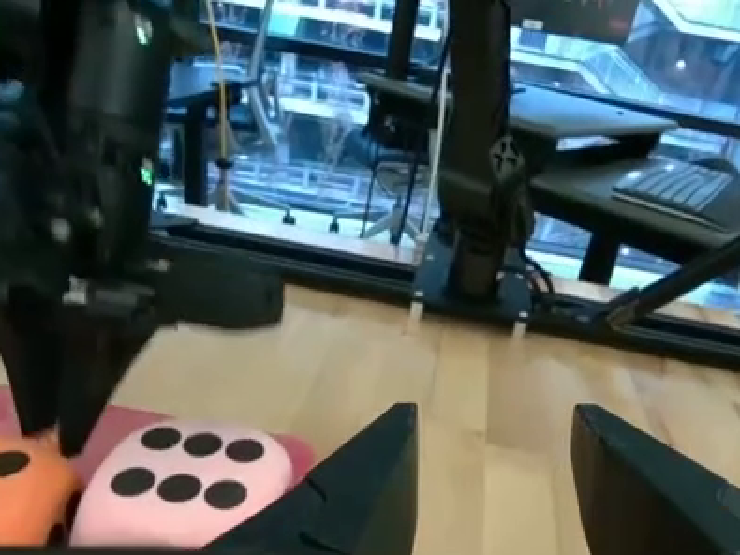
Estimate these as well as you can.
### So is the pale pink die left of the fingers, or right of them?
left

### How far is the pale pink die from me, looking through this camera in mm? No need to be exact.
251 millimeters

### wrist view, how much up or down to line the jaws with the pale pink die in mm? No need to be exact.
90 millimeters down

